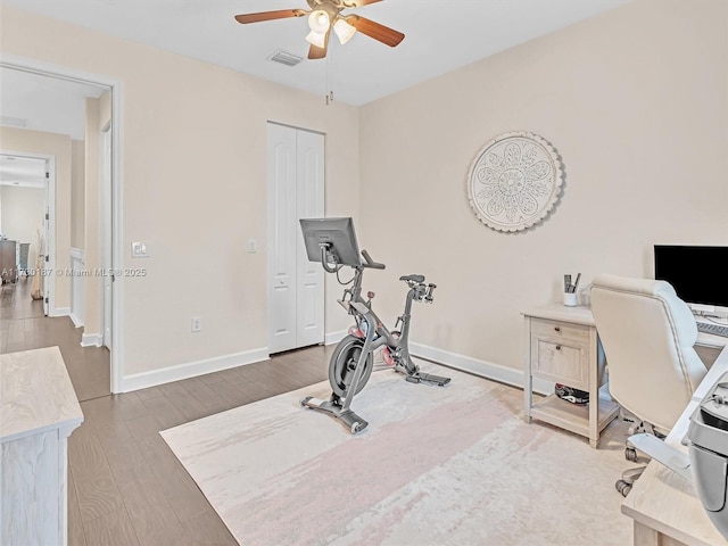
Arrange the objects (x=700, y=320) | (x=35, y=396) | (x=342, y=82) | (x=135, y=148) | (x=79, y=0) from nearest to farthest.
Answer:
(x=35, y=396) < (x=700, y=320) < (x=79, y=0) < (x=135, y=148) < (x=342, y=82)

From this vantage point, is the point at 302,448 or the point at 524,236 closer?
the point at 302,448

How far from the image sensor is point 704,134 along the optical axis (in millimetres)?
2314

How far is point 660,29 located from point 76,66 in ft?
12.8

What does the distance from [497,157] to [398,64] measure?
1207 mm

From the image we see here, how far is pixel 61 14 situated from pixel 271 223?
7.05 ft

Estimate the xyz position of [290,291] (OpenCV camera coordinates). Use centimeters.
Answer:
(-79, 20, 425)

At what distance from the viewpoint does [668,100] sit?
243cm

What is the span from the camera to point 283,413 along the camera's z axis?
2754 mm

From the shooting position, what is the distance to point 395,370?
358 cm

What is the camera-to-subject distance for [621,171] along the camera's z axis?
2.63 meters

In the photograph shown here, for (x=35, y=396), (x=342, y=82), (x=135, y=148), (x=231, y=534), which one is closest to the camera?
(x=35, y=396)

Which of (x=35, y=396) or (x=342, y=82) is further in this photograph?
(x=342, y=82)

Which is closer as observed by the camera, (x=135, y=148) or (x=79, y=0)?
(x=79, y=0)

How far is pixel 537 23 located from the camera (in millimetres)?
2809

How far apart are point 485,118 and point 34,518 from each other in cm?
358

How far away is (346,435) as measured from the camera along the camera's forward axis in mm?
2451

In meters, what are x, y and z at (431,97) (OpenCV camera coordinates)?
(0.65, -1.69, 3.81)

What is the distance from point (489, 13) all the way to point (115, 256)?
3.25 m

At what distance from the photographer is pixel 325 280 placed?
4566 mm

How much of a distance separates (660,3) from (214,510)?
148 inches

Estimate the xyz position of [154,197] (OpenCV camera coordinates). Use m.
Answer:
(-1.72, -0.62, 3.25)

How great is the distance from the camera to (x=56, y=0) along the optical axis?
2.54 meters
